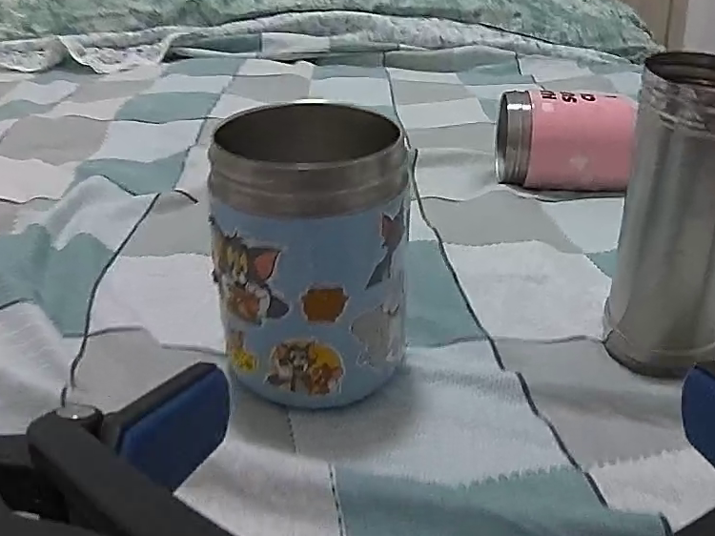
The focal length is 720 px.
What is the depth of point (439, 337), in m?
0.35
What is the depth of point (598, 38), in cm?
115.6
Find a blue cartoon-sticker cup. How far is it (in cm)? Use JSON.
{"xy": [310, 254], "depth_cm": 25.4}
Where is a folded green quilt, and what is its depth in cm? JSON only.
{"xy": [174, 6], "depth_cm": 100.5}
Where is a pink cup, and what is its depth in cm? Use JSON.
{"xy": [561, 138], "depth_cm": 56.2}
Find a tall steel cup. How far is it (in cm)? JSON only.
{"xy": [690, 214], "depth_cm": 30.0}
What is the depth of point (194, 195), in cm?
50.1
